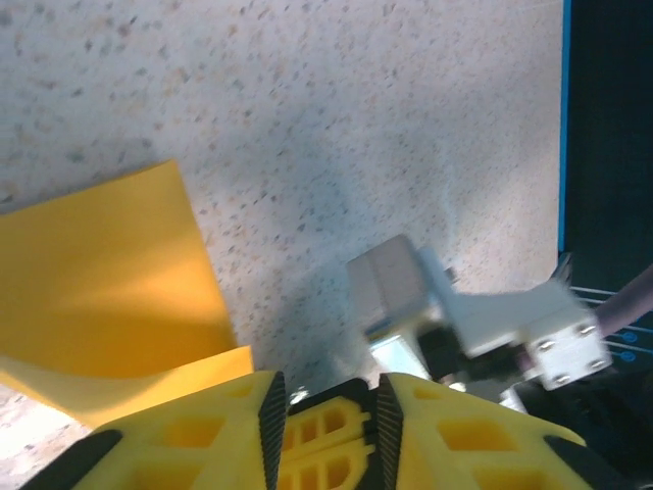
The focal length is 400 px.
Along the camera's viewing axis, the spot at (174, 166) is 5 inches out.
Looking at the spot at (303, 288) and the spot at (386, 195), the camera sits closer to the spot at (303, 288).
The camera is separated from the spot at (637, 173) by 21 inches.
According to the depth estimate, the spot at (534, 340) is 4 inches from the camera.
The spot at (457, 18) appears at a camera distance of 11 inches.
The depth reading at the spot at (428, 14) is 10 inches.
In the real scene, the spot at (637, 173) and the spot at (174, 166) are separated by 25 inches, point to point.
